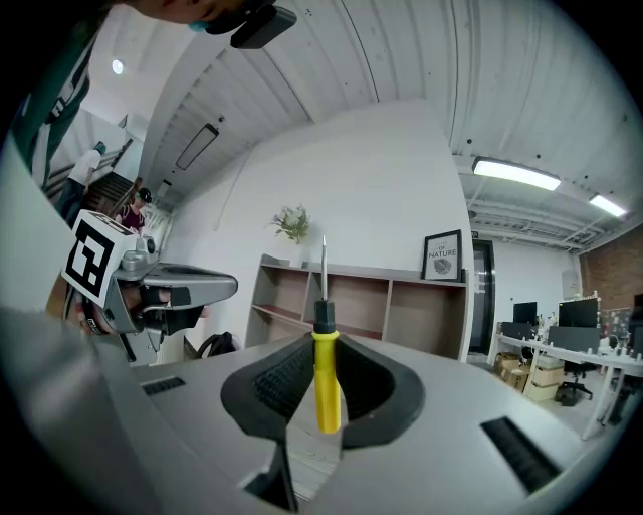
Query: How far away does the spot at <365, 293> sit from the point where this was shot?
(A) 66 cm
(B) 95 cm
Result: (A) 66 cm
Query: camera to the spot at <366, 231> distance pls
(A) 37 cm
(B) 10 cm
(C) 73 cm
(D) 19 cm
Result: (C) 73 cm
Query: Give the depth of the spot at <319, 161> relative to the camera.
(A) 53 cm
(B) 102 cm
Result: (B) 102 cm
